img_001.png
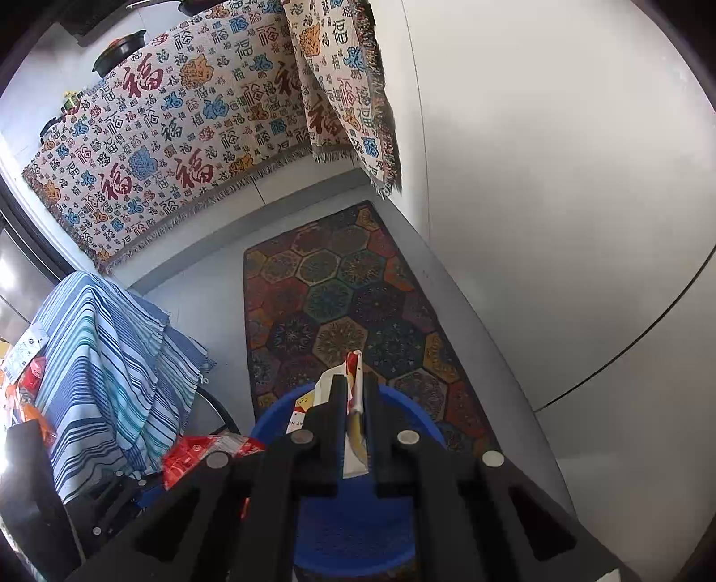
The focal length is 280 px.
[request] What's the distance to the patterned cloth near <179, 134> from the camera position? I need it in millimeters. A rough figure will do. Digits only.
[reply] 526
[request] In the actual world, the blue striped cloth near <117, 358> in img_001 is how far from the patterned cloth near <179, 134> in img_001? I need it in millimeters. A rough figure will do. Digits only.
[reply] 617
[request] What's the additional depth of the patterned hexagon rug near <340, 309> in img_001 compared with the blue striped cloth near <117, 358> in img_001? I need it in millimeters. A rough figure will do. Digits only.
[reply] 385
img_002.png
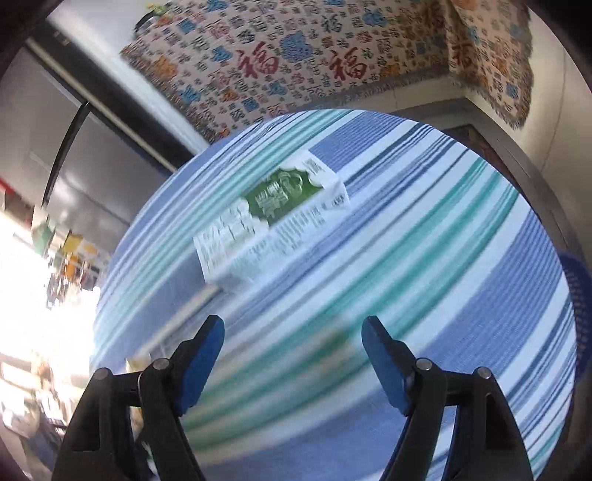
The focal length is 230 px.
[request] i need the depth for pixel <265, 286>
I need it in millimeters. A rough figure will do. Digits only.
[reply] 182
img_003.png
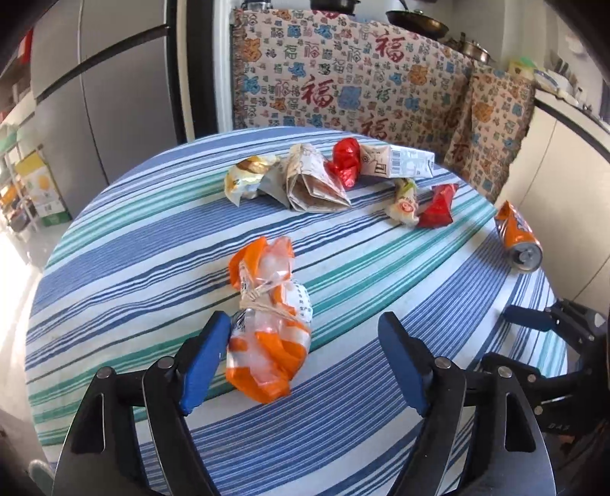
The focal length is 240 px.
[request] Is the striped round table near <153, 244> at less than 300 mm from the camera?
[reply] Yes
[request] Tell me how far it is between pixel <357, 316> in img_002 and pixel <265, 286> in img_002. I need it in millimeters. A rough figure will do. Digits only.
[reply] 77
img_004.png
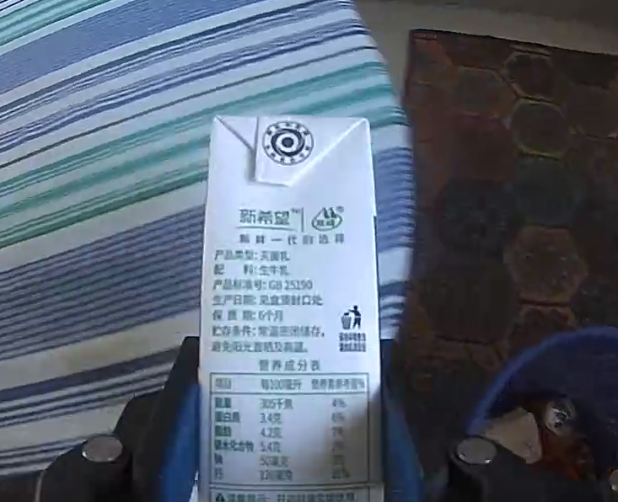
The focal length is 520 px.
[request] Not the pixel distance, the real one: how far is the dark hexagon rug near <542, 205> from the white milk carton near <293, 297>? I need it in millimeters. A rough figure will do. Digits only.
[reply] 684
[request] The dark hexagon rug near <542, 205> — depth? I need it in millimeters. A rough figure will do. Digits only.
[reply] 703
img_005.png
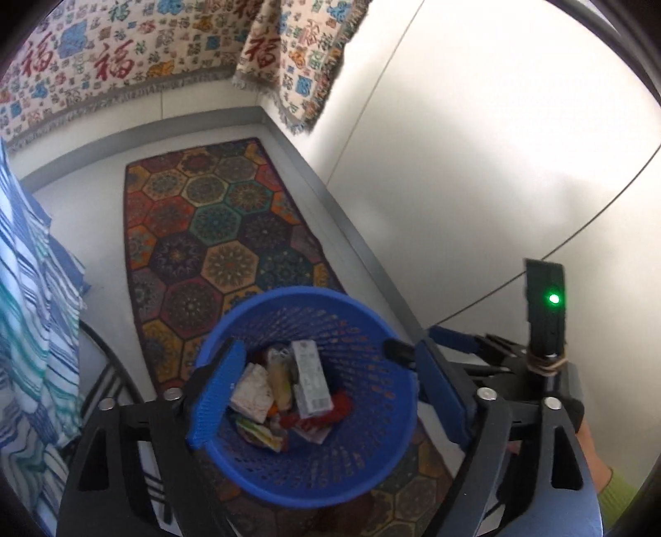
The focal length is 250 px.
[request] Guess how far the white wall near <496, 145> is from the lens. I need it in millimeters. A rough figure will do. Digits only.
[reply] 249
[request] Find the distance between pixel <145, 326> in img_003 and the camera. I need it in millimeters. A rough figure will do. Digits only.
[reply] 133
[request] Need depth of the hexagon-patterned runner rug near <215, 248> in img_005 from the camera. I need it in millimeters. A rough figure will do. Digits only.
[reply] 508
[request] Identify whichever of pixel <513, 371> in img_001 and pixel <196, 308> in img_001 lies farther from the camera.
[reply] pixel <196, 308> in img_001
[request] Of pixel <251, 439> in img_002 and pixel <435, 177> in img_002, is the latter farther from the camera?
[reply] Yes
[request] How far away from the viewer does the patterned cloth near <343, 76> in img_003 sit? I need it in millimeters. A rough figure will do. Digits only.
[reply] 632
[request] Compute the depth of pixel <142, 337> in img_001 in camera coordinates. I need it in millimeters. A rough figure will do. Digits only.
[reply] 373
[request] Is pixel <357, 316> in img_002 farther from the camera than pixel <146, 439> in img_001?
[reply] No
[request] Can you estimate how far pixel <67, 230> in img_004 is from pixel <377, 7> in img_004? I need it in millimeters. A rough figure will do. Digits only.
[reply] 865
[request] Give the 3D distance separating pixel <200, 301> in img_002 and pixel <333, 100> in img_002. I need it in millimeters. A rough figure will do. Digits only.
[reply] 706
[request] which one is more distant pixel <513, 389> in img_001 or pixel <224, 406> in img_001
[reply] pixel <224, 406> in img_001
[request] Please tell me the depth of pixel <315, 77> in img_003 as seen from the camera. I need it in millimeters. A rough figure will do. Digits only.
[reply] 632
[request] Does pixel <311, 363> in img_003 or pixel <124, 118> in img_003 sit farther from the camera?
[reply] pixel <124, 118> in img_003
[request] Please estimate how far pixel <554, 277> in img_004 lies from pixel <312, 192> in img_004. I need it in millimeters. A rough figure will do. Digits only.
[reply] 624
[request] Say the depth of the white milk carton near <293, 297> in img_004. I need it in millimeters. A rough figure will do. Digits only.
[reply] 116
